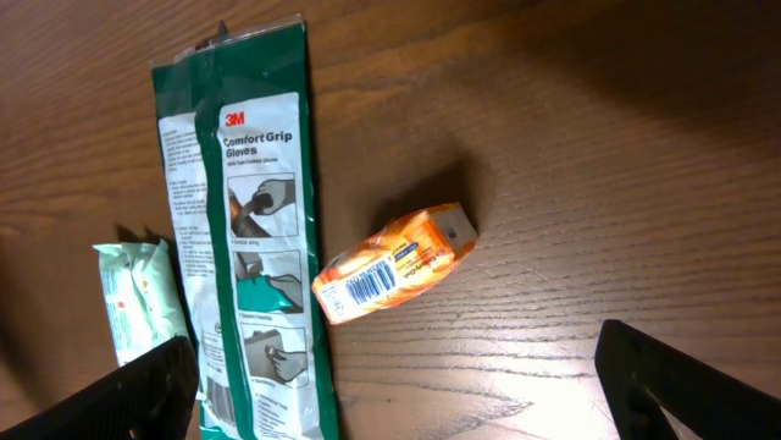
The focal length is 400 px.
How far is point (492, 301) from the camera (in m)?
0.212
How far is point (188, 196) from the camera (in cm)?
27.8
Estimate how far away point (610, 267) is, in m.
0.186
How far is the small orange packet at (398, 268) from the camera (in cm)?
17.8
